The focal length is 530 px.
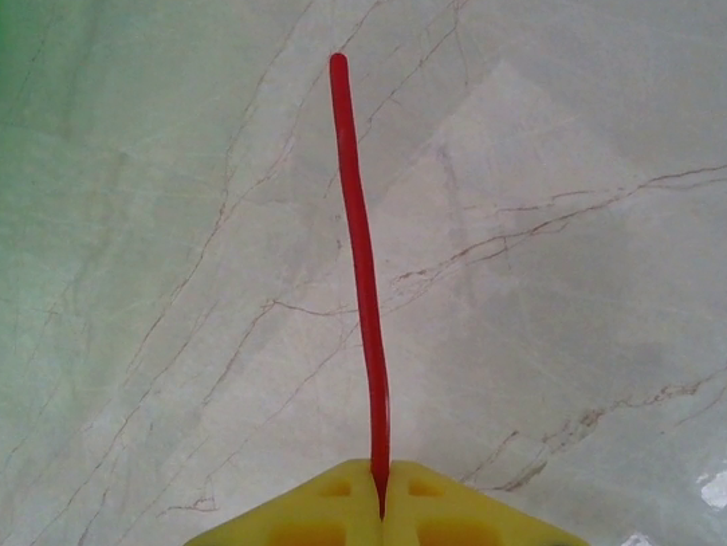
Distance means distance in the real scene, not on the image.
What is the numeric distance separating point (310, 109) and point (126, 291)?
0.254ft

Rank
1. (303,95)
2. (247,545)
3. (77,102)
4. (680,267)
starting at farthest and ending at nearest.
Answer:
(77,102) → (303,95) → (680,267) → (247,545)

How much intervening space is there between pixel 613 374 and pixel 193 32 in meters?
0.139

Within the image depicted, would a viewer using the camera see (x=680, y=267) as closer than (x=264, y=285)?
Yes

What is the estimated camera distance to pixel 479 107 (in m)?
0.123

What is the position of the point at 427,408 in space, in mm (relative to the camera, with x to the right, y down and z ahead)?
(16, 34, 129)

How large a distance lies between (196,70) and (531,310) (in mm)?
110

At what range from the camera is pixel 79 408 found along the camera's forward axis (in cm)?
16.6

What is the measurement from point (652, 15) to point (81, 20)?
154 mm

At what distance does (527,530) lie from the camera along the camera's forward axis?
0.216ft

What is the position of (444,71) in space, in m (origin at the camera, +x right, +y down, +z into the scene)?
(0.019, -0.047, 0.125)

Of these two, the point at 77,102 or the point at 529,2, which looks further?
the point at 77,102

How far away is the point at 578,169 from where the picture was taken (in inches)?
4.58

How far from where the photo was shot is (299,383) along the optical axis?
141 mm

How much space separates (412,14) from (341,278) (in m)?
0.066

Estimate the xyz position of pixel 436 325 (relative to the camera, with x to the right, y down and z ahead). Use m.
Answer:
(0.018, 0.013, 0.128)

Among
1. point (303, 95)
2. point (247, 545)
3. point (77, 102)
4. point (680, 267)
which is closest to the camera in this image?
point (247, 545)

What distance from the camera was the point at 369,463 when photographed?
0.292 ft

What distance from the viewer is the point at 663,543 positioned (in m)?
0.113

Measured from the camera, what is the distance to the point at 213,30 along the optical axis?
14.5cm

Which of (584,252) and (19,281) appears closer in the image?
(584,252)

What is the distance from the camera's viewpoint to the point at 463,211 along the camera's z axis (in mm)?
125

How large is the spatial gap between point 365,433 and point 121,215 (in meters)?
0.096
